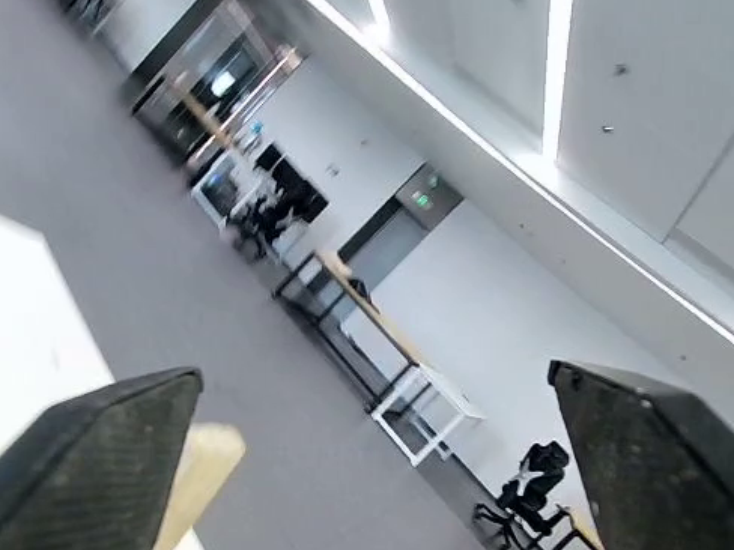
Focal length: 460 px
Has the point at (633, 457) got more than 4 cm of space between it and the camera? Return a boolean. True
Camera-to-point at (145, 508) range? 7.7 cm.
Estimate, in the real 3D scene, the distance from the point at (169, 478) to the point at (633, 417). 8.4 cm.
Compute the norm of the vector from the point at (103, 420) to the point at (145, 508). 2.2 cm.
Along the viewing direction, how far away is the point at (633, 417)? 6.6 cm.
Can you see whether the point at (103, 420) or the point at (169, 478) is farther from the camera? The point at (169, 478).
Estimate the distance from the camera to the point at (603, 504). 7.4 cm.
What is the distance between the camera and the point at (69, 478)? 6.0 cm.
